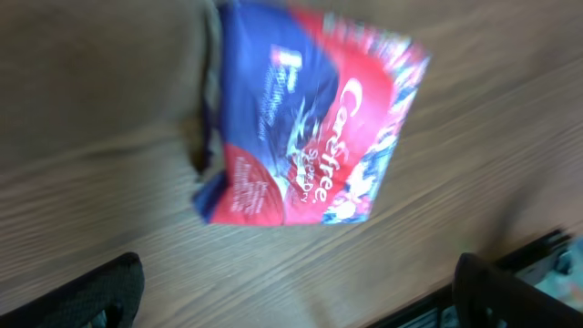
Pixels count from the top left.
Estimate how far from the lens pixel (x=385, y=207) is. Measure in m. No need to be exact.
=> 0.32 meters.
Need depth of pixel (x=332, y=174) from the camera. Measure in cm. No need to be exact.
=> 20 centimeters.
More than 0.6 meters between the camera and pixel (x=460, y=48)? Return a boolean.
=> False
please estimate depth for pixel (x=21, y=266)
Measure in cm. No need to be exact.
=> 22 centimeters.
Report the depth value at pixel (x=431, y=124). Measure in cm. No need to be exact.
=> 29 centimeters.
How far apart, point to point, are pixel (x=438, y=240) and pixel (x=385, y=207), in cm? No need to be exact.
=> 12 centimeters.
